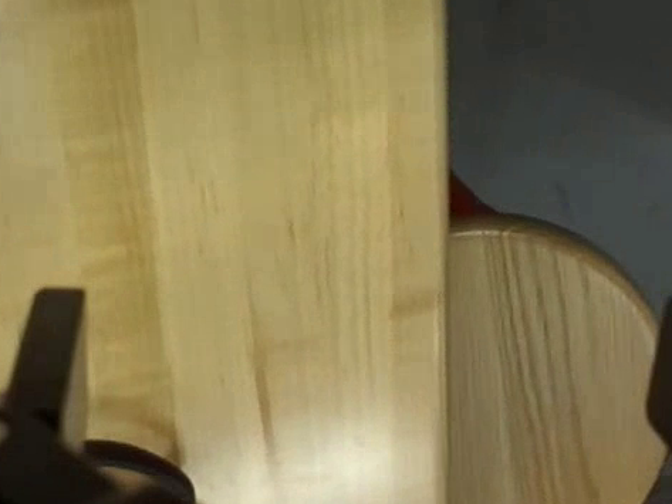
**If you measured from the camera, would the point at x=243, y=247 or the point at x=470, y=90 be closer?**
point at x=243, y=247

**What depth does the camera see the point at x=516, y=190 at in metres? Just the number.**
1.543

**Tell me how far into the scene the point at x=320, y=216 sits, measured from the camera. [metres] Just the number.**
0.349

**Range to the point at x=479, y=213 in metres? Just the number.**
0.769

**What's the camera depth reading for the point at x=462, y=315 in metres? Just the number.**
0.768

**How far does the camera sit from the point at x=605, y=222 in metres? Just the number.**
1.599

